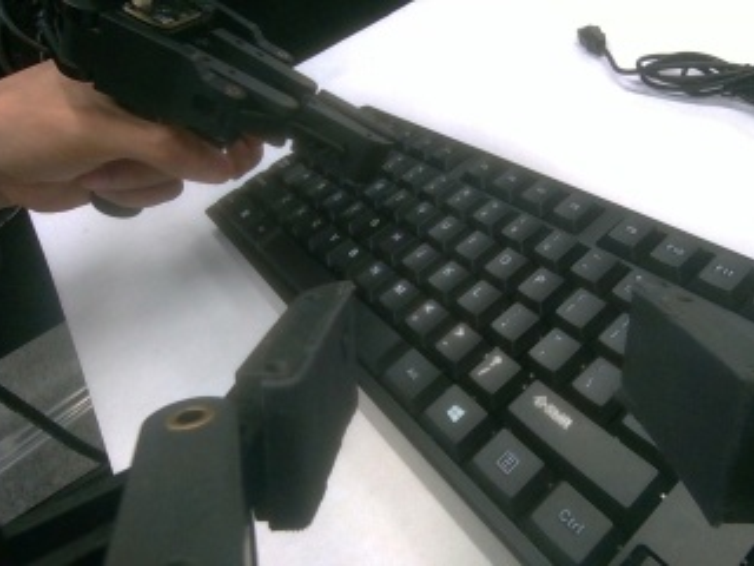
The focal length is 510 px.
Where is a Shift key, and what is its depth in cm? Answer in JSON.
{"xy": [613, 475], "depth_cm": 14.0}
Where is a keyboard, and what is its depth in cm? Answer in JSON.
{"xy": [495, 262], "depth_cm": 20.6}
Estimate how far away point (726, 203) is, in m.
0.228
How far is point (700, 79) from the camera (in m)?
0.284
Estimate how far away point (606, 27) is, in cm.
38.8
